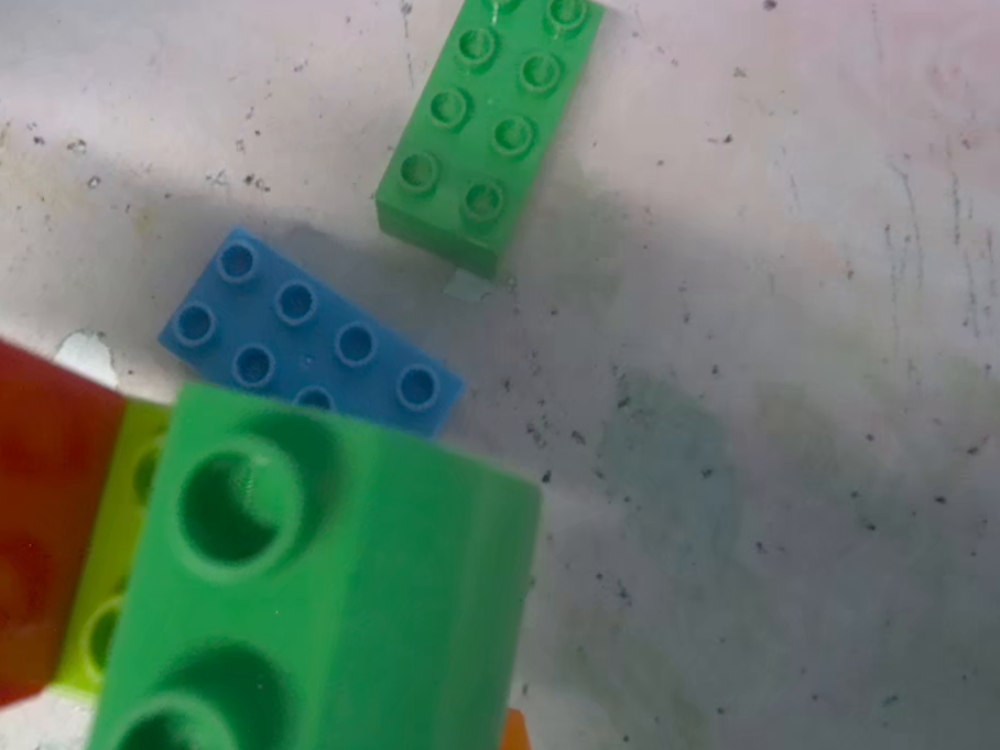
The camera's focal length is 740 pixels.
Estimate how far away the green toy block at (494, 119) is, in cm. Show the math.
Actual size ~ 3.1 cm
Opposite edges: (425, 90), (551, 144)
Apparent size = sqrt((551 - 425)**2 + (144 - 90)**2) = 137 px
Distance from the camera = focal length * actual size / apparent size = 740 * 3.1 / 137 = 16.7 cm
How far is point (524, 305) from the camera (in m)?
0.187
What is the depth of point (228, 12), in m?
0.207
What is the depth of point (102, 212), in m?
0.198
